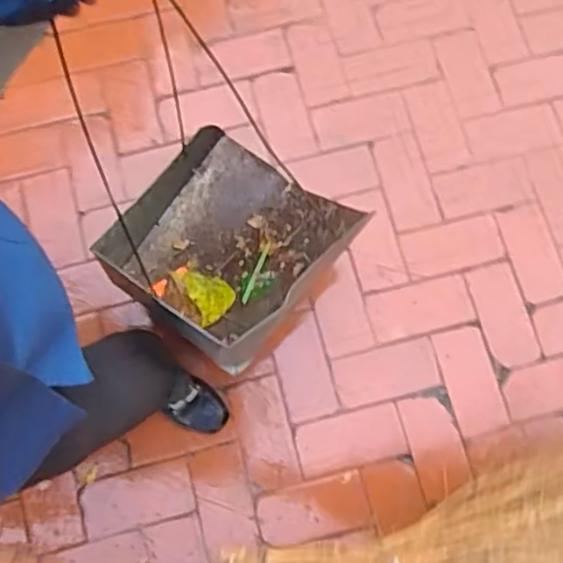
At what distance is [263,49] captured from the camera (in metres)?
1.35

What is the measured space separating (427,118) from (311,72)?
0.25 metres

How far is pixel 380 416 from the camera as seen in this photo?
1224mm

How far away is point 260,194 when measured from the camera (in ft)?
3.77

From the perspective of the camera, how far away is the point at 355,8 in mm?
1381

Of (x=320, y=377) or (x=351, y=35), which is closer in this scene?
(x=320, y=377)

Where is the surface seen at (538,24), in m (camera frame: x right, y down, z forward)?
(0.518, -0.520, 1.381)

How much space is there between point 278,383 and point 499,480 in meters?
0.45

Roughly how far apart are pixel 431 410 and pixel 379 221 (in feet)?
1.16

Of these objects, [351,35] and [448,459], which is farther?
[351,35]

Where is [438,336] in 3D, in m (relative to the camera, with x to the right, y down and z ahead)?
(0.281, 0.099, 1.248)

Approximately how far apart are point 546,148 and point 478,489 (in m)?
0.74

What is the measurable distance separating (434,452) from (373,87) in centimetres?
69.8

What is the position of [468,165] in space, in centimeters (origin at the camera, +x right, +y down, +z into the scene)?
(36.0, -22.2, 132.2)

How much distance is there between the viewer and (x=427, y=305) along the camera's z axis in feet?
4.14

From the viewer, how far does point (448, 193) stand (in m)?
1.31

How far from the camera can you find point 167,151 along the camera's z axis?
4.323ft

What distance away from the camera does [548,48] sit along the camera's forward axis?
1.37 meters

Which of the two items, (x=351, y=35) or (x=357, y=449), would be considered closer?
(x=357, y=449)

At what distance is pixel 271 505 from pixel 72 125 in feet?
2.61

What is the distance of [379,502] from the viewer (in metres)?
1.18
